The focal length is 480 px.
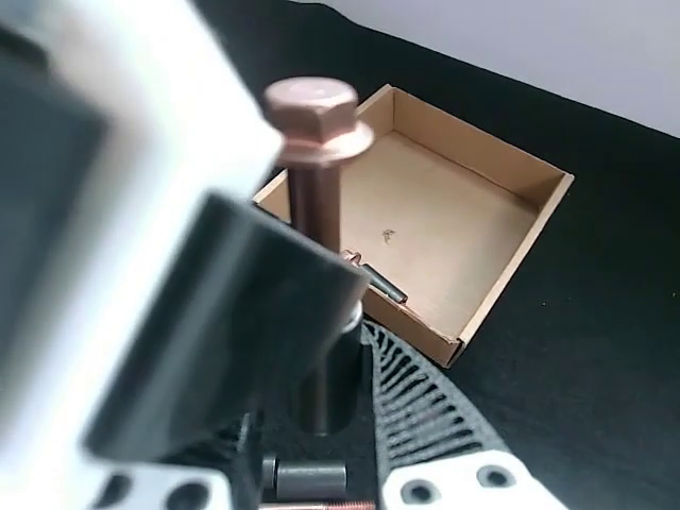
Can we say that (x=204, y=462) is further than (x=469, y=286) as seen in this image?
No

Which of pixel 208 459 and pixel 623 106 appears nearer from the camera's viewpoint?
pixel 208 459

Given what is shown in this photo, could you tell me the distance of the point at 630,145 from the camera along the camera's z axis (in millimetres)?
404

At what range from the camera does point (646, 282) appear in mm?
325

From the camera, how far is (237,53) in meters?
0.469

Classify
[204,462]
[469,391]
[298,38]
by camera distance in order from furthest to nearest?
[298,38], [469,391], [204,462]

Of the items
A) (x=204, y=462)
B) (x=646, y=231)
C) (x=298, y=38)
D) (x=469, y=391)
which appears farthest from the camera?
(x=298, y=38)

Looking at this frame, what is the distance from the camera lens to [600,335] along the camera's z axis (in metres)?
0.303

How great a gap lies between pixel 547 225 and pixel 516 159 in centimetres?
5.5

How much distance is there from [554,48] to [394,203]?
0.651 feet

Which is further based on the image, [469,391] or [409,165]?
[409,165]

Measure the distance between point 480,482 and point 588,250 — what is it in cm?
30.9

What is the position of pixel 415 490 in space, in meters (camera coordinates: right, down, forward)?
(0.013, 0.038, 0.076)

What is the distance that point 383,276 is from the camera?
320 mm

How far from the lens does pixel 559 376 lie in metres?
0.287

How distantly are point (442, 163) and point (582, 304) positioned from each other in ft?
0.475

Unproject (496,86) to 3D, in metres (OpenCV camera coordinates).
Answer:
(0.149, -0.148, 0.445)

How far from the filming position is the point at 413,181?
0.372 metres

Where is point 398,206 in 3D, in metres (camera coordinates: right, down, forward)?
(0.048, -0.030, 0.358)

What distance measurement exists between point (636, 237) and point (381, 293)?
0.200 meters

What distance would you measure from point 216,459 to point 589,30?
1.401 ft

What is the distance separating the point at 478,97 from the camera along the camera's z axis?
0.437 metres

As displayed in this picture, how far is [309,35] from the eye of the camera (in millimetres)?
484
